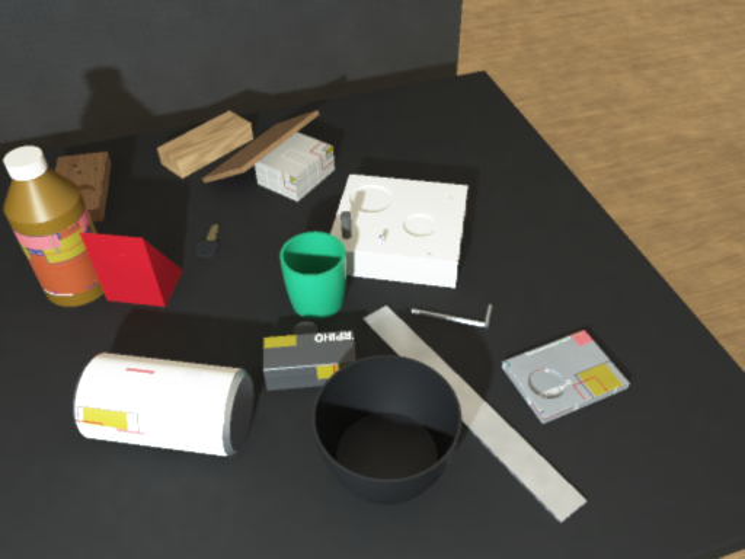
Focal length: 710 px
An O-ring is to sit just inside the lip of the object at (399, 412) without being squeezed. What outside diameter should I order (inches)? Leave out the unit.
4.1
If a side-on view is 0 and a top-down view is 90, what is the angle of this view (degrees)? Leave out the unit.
46
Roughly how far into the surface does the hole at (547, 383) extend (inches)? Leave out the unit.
0.2
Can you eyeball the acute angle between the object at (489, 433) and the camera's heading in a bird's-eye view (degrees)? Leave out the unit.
36
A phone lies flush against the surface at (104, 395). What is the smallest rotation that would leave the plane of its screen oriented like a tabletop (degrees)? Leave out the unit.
31
